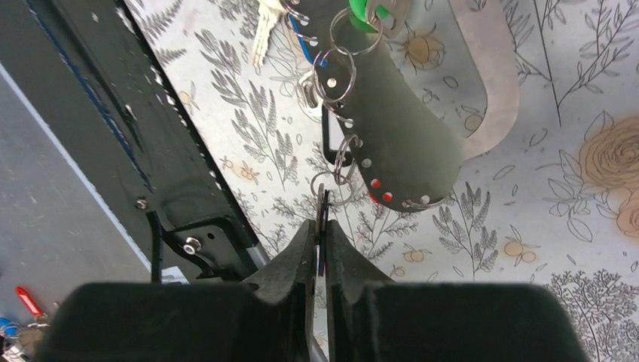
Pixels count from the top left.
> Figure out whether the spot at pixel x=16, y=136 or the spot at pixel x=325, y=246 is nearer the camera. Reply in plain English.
The spot at pixel x=325, y=246 is closer.
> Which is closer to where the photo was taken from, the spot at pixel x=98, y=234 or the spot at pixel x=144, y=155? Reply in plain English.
It's the spot at pixel x=144, y=155.
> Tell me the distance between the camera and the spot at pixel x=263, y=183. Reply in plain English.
It's 231mm away.
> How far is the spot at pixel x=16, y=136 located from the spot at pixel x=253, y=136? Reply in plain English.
About 216mm.
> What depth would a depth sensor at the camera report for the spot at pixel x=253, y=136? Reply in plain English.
Roughly 215mm.
